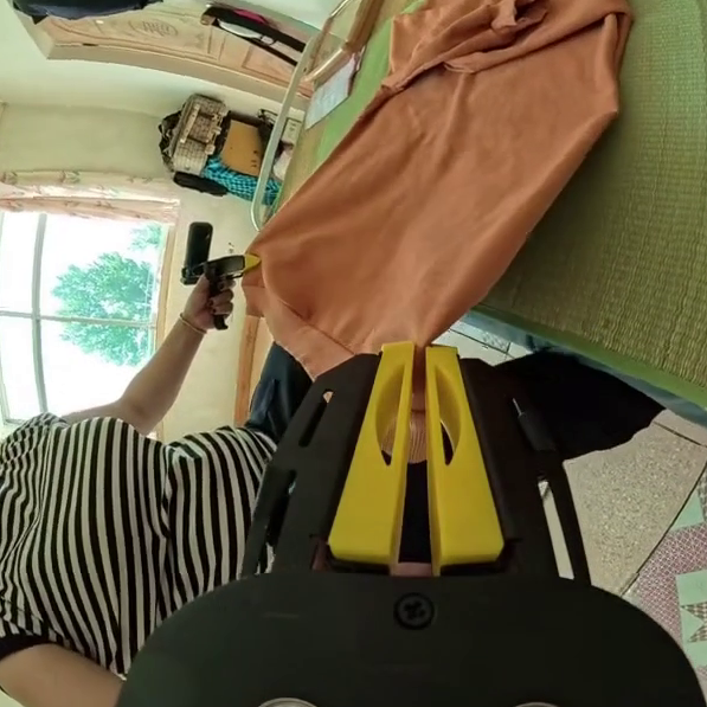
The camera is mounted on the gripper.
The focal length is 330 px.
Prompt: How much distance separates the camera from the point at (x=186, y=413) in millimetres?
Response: Close to 3498 millimeters.

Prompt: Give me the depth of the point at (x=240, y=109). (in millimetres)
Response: About 2101 millimeters from the camera.

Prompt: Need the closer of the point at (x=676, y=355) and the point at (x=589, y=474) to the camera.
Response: Should be the point at (x=676, y=355).

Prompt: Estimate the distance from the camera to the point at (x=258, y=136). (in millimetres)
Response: 2272 millimeters.

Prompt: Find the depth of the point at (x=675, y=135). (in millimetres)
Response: Roughly 161 millimeters from the viewpoint.

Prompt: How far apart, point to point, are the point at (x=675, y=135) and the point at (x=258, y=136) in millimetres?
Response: Just about 2793 millimeters.

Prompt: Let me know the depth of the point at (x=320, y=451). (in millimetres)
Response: It's about 80 millimeters away.

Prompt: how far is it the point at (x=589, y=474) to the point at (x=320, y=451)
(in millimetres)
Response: Roughly 910 millimeters.

